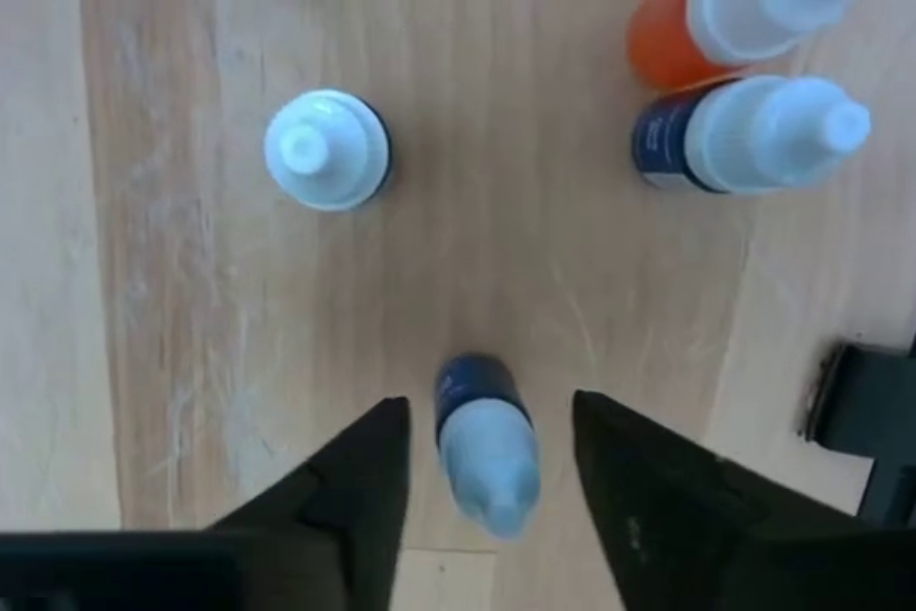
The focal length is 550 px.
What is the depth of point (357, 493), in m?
0.066
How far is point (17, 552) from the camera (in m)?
0.036
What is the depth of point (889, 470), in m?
0.121
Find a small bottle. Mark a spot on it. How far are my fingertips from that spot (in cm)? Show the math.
Where the fingertips would meet: pixel (488, 407), depth ≈ 11.0 cm
Small bottle: pixel (324, 141), depth ≈ 6.9 cm
Forward = object depth − fingertip depth = 6.9 − 11.0 = -4.1 cm
Right of the fingertips ≈ -2.4 cm
Down from the fingertips ≈ -4.0 cm
Distance = √(forward² + right² + down²) = √((-4.1)² + (-2.4)² + (-4.0)²) = 6.2 cm
